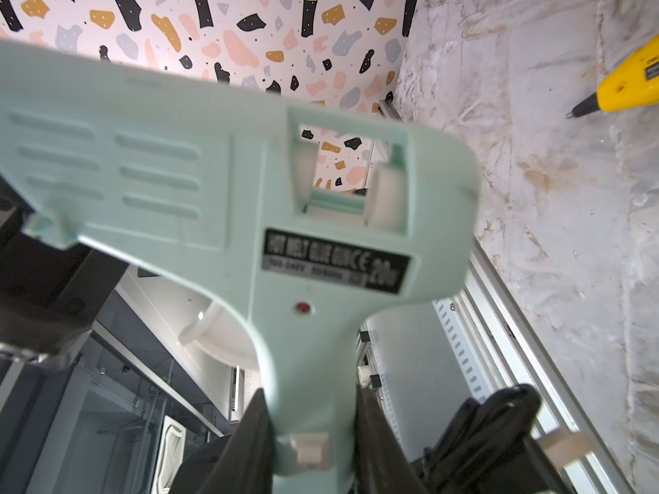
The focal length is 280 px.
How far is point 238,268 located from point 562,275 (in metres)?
0.29

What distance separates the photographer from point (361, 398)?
0.09m

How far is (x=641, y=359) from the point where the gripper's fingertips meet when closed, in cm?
24.3

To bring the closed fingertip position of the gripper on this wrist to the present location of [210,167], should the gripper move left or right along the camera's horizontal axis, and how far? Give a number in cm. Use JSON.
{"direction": "left", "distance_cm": 1.9}

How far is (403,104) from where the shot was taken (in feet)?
1.71

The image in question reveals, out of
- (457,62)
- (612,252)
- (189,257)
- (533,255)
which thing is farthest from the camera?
(457,62)

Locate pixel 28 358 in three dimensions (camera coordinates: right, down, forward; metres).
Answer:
(-0.087, 0.030, 0.075)

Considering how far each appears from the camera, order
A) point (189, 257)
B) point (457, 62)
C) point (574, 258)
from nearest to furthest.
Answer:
point (189, 257)
point (574, 258)
point (457, 62)

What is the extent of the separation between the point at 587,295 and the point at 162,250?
29.9 cm

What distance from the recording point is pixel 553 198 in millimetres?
254

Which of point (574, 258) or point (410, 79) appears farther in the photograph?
point (410, 79)

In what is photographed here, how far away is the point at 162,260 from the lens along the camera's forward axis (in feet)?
0.20

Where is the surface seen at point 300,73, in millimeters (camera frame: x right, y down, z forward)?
(-62, -332, 565)

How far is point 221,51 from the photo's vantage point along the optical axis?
20.39 inches

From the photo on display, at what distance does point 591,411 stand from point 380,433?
0.27 metres

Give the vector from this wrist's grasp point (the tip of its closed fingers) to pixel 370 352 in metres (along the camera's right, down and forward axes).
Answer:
(0.122, 0.236, 0.725)

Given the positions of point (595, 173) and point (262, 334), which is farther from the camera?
point (595, 173)

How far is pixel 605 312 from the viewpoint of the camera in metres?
0.22

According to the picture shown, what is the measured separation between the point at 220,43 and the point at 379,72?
32.0cm

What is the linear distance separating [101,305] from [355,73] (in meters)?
0.60

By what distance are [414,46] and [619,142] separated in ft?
1.18

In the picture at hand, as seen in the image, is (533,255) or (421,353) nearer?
(533,255)

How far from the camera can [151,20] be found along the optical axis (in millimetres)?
472

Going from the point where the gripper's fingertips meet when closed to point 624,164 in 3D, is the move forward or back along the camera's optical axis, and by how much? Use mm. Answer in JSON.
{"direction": "forward", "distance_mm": 109}

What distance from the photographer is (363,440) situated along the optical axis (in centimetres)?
7.6

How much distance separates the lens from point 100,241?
58 mm

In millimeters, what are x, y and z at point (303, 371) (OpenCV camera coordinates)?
(-7, 30, 70)
